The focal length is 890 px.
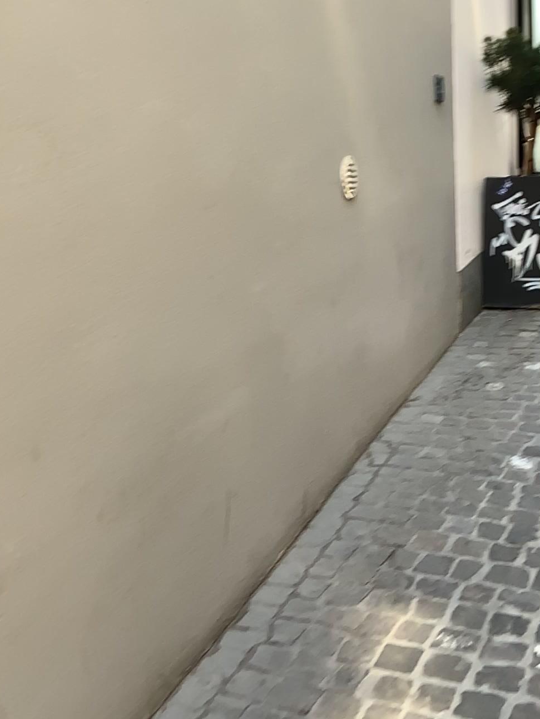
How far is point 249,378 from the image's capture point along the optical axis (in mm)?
2422

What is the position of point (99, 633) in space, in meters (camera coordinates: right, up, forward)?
(-0.34, -0.55, 1.82)

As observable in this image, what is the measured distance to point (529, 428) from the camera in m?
3.35

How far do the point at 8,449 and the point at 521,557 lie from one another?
150cm

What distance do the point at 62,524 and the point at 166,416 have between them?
0.41 meters

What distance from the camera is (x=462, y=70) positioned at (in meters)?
4.69

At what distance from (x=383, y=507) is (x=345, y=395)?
18.2 inches

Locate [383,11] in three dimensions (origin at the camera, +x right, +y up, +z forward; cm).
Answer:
(45, 137, 344)

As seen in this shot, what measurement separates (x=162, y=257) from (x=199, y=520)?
65 cm

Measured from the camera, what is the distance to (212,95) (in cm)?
218

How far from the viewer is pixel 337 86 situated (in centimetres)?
301

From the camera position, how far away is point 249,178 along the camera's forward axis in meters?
2.39

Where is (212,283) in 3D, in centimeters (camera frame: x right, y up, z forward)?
(-14, 19, 221)

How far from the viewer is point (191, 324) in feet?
6.96

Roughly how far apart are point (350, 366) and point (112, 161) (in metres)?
1.54

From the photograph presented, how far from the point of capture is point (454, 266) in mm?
4676

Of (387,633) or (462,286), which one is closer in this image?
(387,633)

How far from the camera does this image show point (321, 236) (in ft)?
9.44

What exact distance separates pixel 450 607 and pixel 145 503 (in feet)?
2.77
